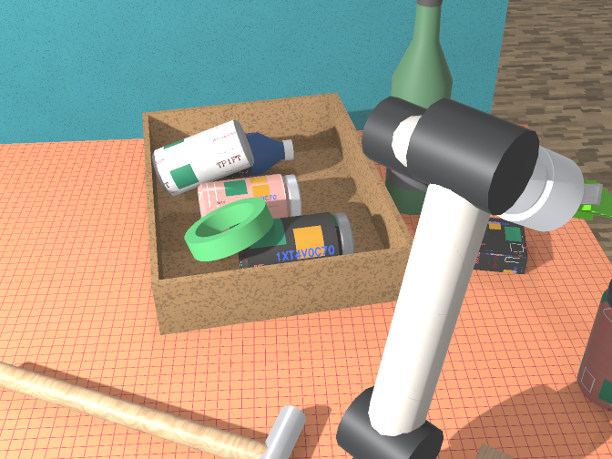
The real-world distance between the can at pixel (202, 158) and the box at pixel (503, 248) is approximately 396 mm.
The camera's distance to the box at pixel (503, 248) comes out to 915 mm.
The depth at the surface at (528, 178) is 502 mm.
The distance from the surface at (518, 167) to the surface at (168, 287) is 441 mm.
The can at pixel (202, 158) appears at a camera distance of 952 mm.
